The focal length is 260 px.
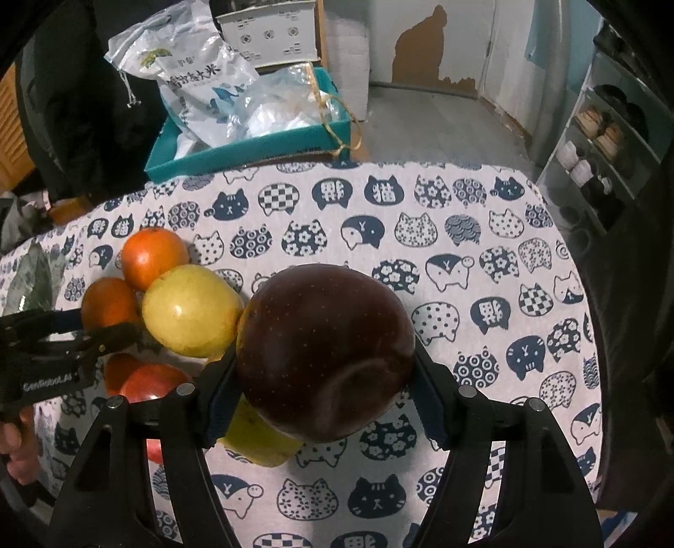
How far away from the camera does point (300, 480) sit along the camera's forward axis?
0.14 meters

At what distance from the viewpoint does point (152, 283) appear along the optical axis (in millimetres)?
164

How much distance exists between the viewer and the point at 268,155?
1.205 feet

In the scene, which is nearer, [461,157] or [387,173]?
[387,173]

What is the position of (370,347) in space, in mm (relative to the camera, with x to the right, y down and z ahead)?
(13, 22, 74)

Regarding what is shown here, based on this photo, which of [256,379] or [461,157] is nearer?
[256,379]

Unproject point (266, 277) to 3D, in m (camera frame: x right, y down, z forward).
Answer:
(-0.051, 0.004, 0.223)

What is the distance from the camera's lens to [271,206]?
247 mm

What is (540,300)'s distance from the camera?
6.92 inches

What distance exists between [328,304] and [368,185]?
193 millimetres

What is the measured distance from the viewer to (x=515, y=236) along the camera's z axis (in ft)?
0.69

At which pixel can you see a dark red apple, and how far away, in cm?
(324, 350), 7.1 cm

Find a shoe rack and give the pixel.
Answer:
(607, 139)

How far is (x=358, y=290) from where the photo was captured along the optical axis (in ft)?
0.27

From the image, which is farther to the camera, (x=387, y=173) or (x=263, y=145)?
(x=263, y=145)

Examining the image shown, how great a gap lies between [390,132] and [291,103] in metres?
0.74

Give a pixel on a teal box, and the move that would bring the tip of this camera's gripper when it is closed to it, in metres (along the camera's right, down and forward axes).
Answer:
(253,143), offset (-0.109, -0.228, 0.214)

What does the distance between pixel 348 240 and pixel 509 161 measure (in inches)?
44.03

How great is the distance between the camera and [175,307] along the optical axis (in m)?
0.15

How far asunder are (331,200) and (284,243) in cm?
6.1
